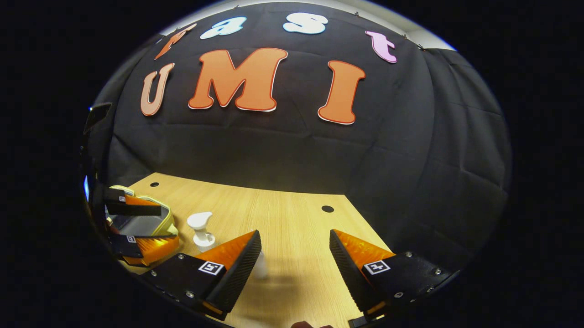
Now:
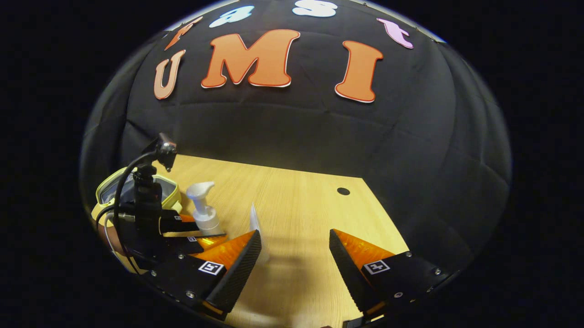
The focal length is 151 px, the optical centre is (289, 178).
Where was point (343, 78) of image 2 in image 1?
[326, 101]
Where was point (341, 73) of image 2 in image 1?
[324, 96]
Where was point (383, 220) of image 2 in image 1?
[367, 233]
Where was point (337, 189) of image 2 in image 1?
[322, 207]
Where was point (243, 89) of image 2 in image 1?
[230, 111]
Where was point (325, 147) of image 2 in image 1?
[308, 168]
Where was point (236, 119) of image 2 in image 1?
[222, 142]
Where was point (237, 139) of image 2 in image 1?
[224, 162]
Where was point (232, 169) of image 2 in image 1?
[219, 191]
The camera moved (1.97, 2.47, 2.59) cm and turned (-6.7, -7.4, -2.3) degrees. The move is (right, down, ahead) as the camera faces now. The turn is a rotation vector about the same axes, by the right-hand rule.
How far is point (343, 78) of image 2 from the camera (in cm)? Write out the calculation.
Match in image 1: (326, 101)
Lens distortion: too large to triangulate
Depth: about 37.0 cm
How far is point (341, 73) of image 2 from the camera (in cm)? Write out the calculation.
Match in image 1: (324, 96)
Lens distortion: too large to triangulate
Depth: about 35.8 cm
